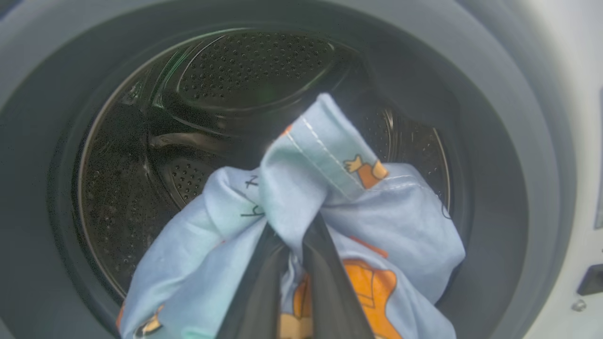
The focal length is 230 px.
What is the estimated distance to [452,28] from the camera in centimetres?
7.0

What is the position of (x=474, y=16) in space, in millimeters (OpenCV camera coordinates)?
(54, -46, 69)

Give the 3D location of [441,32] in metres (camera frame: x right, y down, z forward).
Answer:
(0.044, -0.041, 0.071)

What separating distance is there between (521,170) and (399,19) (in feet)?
0.26

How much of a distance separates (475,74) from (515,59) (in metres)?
0.01

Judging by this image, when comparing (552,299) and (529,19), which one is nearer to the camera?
(529,19)

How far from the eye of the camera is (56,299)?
15.4 centimetres

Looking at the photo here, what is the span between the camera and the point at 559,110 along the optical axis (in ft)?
0.28

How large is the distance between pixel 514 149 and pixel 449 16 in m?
0.06

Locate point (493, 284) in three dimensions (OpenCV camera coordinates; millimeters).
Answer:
(112, 70, 130)

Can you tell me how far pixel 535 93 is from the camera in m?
0.08

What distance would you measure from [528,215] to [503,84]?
64 mm

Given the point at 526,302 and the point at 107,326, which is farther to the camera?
the point at 107,326

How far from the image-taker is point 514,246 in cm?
11.5

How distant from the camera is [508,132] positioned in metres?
0.09

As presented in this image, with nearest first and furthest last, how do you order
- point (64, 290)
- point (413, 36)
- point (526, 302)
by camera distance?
point (413, 36), point (526, 302), point (64, 290)

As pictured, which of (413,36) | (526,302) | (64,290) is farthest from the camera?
(64,290)

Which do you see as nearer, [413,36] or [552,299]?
[413,36]

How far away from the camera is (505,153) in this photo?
96 mm

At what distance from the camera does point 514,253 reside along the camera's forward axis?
4.53 inches

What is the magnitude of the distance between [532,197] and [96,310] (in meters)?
0.31

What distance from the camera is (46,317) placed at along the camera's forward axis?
0.14 meters
